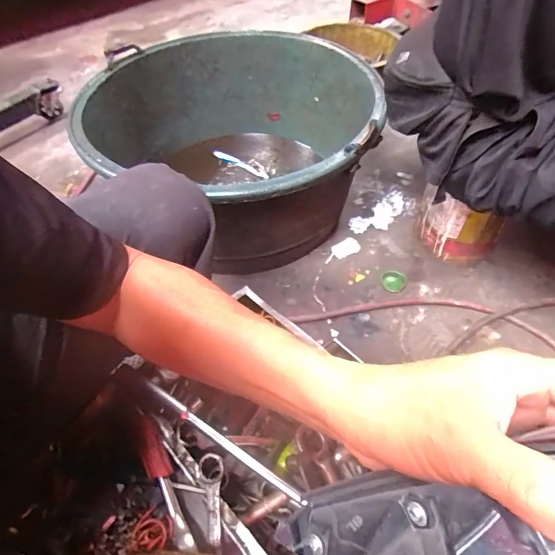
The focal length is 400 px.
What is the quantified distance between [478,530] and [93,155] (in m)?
0.69

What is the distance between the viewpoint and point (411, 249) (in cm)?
82.5

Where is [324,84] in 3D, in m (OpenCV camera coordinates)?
(0.105, -0.433, 0.905)

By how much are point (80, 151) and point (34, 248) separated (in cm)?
46.0

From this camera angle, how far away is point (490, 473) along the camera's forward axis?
6.08 inches

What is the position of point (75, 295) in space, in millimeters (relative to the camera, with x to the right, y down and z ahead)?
(-155, 14, 310)

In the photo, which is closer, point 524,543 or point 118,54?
point 524,543

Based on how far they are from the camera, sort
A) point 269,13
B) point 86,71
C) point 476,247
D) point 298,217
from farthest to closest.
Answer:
point 269,13 > point 86,71 > point 476,247 > point 298,217

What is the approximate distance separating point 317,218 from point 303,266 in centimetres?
11.0

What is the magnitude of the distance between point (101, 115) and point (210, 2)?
1148 mm

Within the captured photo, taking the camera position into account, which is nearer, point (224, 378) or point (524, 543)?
point (524, 543)

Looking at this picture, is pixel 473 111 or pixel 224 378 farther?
pixel 473 111

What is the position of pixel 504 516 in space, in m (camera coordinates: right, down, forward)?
(0.089, 0.094, 0.159)

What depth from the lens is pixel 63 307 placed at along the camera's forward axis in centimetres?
31.6

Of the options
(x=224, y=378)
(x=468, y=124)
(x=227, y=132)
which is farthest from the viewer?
(x=227, y=132)

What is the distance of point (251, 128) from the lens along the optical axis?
3.444 feet

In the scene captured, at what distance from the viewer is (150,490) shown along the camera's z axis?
51.0cm

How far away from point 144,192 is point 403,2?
1208mm

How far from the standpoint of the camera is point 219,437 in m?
0.52

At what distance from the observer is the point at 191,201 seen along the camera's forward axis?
422mm

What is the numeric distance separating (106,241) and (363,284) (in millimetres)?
550

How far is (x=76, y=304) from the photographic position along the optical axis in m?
0.32

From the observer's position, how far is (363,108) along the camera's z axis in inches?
32.05
